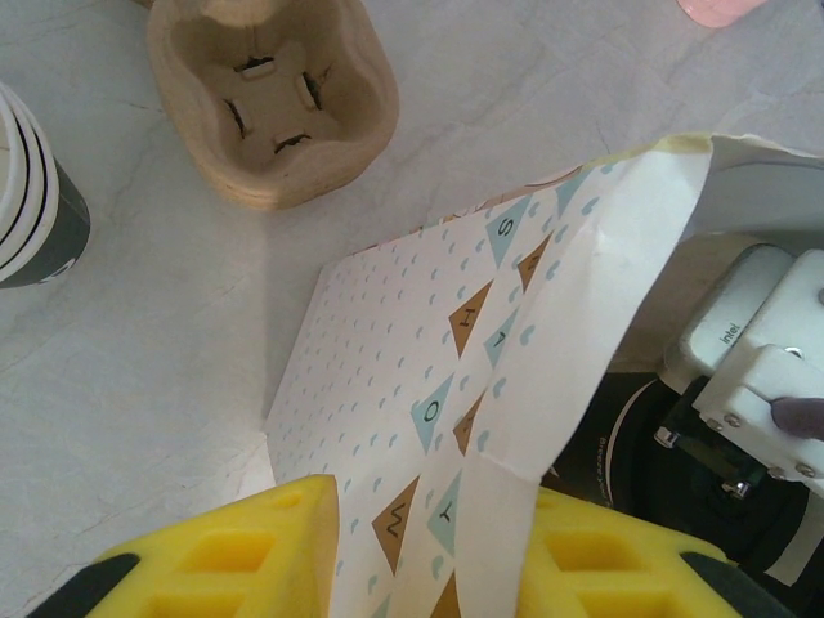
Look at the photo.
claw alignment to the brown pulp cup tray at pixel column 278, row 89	Left: 69mm; up: 60mm
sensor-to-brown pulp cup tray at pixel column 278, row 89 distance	274mm
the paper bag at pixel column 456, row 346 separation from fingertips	34mm
